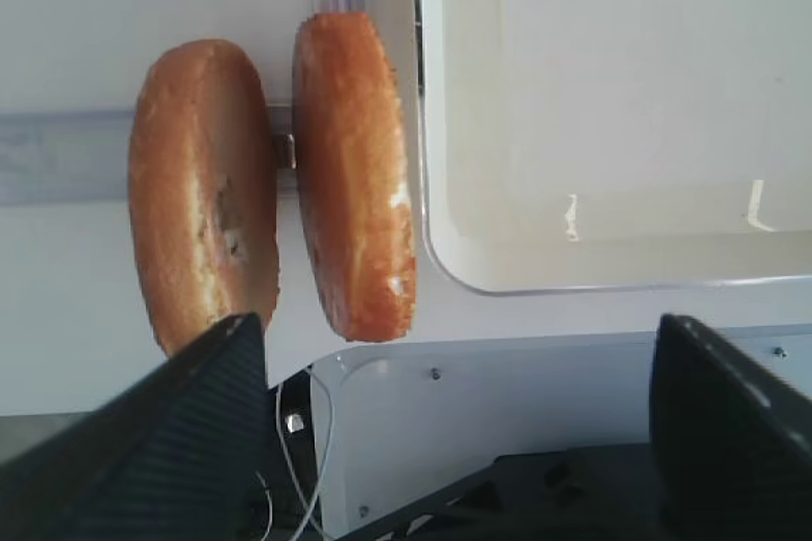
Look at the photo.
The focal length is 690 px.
> How far does the hand have to reach forward to get level with the cream tray at (468, 257) in millimeters?
In the pointing direction, the distance still to close between the jaws and the cream tray at (468, 257) is 137 mm.
> How far should you strafe to line up with the cream tray at (468, 257) in millimeters?
Seen from the wrist camera, the cream tray at (468, 257) is offset from the fingertips by 6 mm to the right.
